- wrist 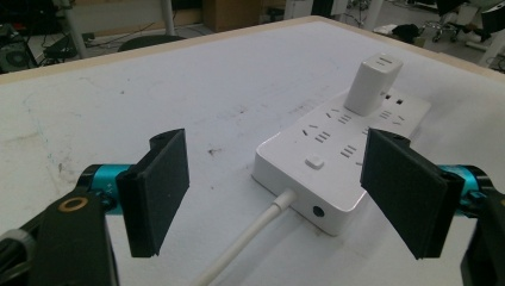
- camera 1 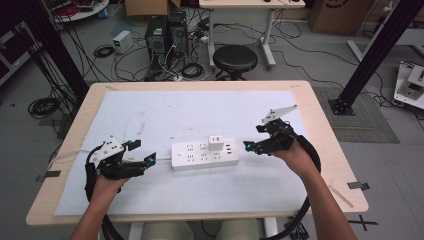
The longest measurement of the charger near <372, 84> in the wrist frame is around 2.5 inches.
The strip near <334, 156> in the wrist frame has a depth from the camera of 8.3 inches.
